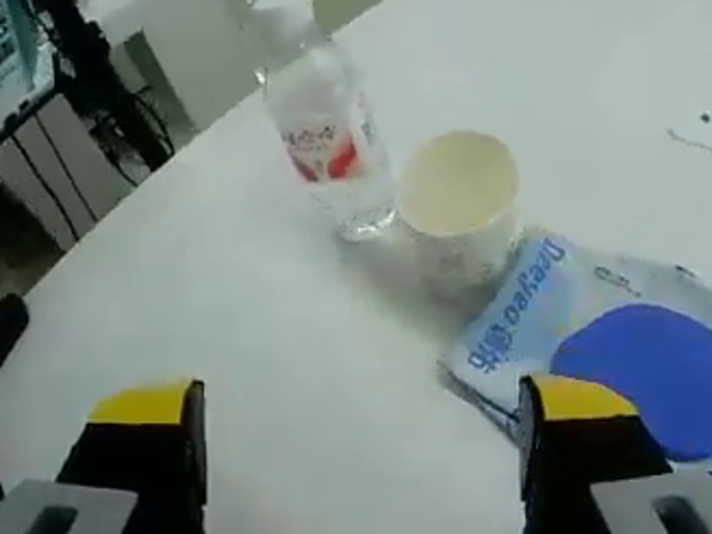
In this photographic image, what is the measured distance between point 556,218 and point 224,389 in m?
0.230

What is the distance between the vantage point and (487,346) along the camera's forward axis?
0.228m

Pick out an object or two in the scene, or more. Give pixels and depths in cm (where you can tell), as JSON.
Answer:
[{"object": "flat white-and-blue packet", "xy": [676, 372], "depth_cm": 19.0}, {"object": "pale paper cup", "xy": [461, 205]}, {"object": "clear water bottle", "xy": [320, 137]}]

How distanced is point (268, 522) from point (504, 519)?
11.5 cm

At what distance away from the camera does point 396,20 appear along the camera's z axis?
0.469m

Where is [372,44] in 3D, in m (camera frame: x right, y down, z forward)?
(0.018, -0.235, 0.446)

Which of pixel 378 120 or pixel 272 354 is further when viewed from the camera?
pixel 378 120

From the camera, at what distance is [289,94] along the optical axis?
0.202 metres

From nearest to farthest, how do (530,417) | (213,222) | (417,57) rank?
(530,417) → (213,222) → (417,57)

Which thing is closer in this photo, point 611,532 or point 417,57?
point 611,532

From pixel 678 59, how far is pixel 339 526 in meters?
0.473

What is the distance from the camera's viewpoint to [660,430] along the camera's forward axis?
0.571 feet

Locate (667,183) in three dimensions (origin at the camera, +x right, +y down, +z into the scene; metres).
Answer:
(0.218, -0.049, 0.264)

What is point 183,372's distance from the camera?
0.271m

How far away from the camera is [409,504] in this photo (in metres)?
0.202

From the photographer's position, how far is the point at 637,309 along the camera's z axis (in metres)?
0.218

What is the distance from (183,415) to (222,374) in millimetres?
182

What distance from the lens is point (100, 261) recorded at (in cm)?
34.6
